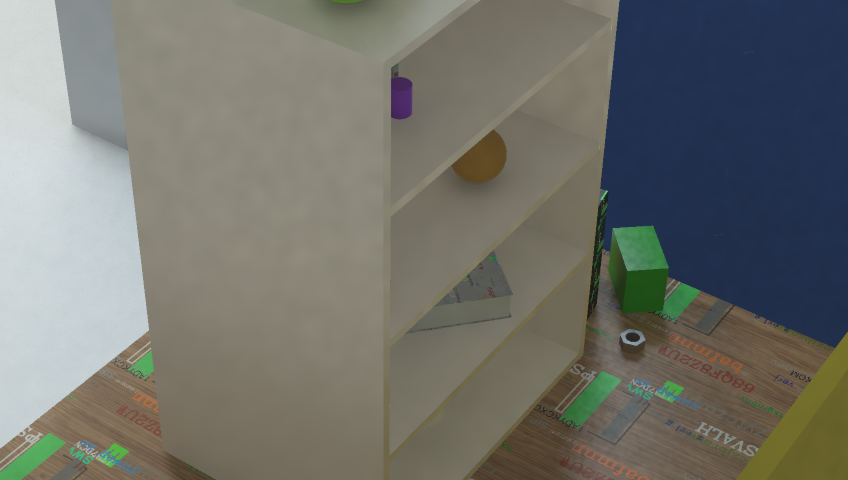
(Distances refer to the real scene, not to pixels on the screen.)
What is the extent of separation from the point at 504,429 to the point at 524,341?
0.144m

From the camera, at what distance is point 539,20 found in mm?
1604

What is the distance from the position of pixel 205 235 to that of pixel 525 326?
512mm

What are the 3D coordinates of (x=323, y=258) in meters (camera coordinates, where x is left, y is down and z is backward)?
(0.087, 0.016, -1.439)

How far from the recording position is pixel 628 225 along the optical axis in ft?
8.194

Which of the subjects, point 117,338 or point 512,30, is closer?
point 512,30

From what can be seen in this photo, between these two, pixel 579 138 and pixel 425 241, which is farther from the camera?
pixel 579 138

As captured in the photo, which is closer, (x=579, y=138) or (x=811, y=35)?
(x=579, y=138)

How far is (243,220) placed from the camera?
1.477m

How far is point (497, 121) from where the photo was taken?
1479mm

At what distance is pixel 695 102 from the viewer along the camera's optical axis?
2304 millimetres

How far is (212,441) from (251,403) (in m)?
0.103

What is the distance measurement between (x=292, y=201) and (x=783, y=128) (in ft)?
3.341

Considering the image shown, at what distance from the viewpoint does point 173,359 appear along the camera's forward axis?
5.456 ft

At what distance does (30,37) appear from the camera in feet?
12.523

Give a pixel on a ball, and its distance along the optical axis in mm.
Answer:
(482, 159), 1604 mm

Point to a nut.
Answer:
[634,345]

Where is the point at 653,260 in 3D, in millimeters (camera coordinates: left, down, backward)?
(-266, 24, -1927)

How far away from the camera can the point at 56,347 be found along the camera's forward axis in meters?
3.002
